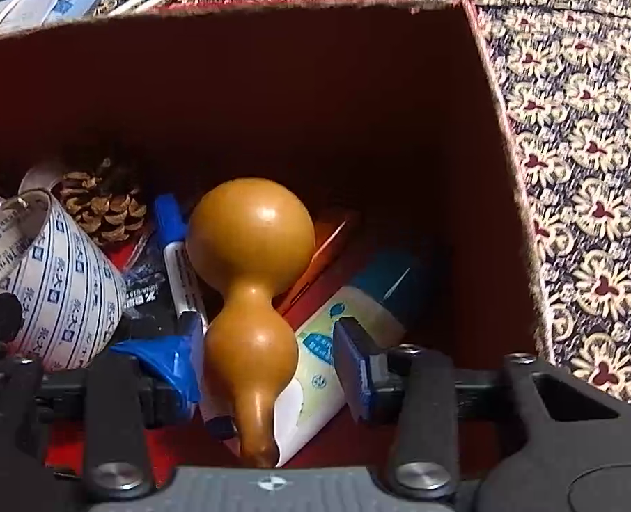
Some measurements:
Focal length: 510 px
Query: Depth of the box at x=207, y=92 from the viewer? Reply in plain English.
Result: Maybe 0.229 metres.
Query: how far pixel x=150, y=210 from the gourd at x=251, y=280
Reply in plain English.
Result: Estimated: 0.103 metres.
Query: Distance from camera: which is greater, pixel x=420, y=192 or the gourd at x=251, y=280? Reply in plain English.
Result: I think pixel x=420, y=192.
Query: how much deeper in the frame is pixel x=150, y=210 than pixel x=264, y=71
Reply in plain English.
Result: Pixel x=150, y=210 sits 0.067 metres further back.
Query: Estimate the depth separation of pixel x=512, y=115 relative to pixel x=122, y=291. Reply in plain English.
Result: Something like 0.079 metres.
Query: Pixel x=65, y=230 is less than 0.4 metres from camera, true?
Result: Yes
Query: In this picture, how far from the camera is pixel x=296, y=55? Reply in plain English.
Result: Close to 0.210 metres.
